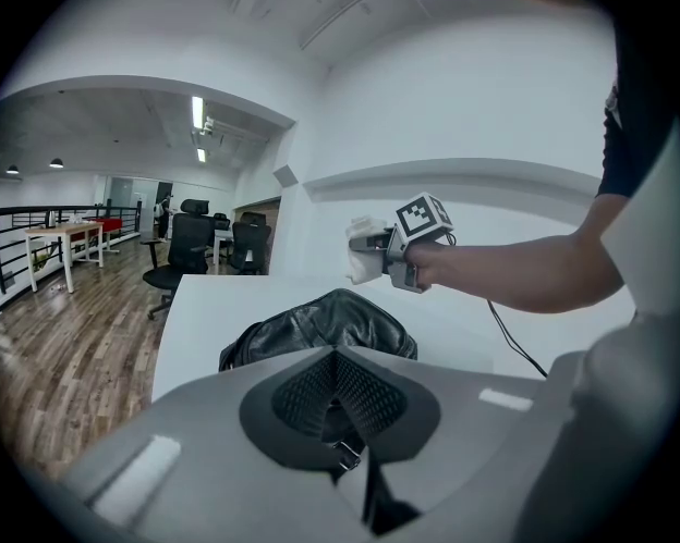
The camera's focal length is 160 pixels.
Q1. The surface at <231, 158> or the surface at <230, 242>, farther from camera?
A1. the surface at <231, 158>

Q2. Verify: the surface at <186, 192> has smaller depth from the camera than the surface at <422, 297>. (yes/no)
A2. no

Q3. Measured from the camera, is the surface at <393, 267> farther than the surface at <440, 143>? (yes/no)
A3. no

